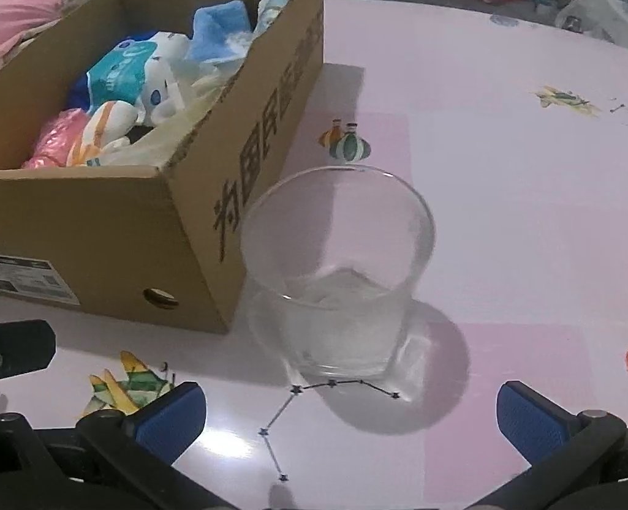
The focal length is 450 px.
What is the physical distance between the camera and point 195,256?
0.617 ft

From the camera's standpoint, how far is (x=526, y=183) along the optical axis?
297 mm

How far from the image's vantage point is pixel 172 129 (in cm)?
23.8

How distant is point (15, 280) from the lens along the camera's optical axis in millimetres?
239

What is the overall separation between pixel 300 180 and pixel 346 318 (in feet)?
0.22

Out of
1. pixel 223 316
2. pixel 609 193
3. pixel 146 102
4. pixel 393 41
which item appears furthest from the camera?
pixel 393 41

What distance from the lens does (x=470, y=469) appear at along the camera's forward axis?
0.595 feet

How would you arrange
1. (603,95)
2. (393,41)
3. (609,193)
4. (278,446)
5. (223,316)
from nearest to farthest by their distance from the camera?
1. (278,446)
2. (223,316)
3. (609,193)
4. (603,95)
5. (393,41)

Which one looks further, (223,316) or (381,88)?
(381,88)

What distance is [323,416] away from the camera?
0.20 m

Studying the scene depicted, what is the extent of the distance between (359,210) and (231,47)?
0.23m

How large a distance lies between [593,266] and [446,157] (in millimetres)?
130

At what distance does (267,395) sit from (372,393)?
0.05m

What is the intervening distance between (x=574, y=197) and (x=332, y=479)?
24.8cm

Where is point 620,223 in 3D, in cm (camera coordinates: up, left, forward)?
(2.4, -21.2, 26.8)

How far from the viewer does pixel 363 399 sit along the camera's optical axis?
209 mm

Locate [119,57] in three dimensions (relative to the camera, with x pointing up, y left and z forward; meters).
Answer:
(0.175, 0.174, 0.354)

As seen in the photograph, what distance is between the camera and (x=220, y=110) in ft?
0.63

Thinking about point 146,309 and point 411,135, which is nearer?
point 146,309

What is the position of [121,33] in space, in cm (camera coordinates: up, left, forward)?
(22.4, 19.8, 39.6)

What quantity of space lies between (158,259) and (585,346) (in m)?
0.22

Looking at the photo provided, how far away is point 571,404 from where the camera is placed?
19.4 cm

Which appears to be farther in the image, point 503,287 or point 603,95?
point 603,95
